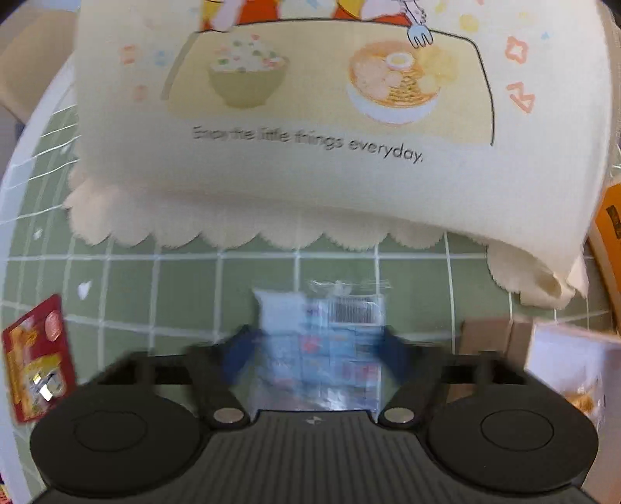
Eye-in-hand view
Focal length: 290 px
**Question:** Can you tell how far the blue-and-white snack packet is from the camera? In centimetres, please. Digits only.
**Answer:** 14.7

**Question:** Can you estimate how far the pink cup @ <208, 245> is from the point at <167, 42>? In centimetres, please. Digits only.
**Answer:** Not in view.

